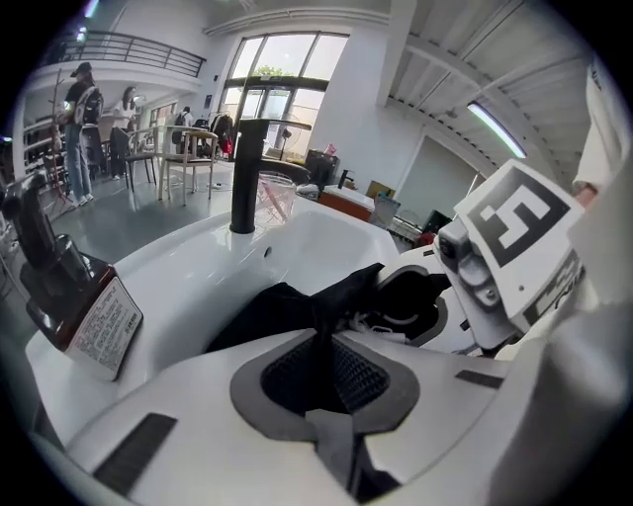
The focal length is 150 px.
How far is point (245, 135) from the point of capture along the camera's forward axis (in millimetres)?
157

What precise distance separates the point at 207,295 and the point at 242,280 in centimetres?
6.4

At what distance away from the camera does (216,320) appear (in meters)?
0.154

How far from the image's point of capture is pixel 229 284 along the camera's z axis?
178mm

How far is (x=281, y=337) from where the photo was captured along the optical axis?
0.086 meters

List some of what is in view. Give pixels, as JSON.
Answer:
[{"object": "dark labelled bottle", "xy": [75, 296]}]

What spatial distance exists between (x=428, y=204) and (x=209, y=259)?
13.086 feet

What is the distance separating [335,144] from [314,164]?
2.658ft

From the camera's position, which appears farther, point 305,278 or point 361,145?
point 361,145

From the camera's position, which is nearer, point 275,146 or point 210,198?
point 210,198

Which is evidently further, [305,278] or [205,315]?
[305,278]

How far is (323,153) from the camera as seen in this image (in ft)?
8.085

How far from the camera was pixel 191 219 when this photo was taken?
3.446 ft

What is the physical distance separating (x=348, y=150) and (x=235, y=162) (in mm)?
3451

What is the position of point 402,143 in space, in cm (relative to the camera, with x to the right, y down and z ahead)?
(175.1, -237.6, 249.5)

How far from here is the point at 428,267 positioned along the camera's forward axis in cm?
12.0

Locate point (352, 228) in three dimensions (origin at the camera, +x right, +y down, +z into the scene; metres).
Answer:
(0.107, -0.086, 0.470)

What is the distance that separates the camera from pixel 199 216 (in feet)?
3.672
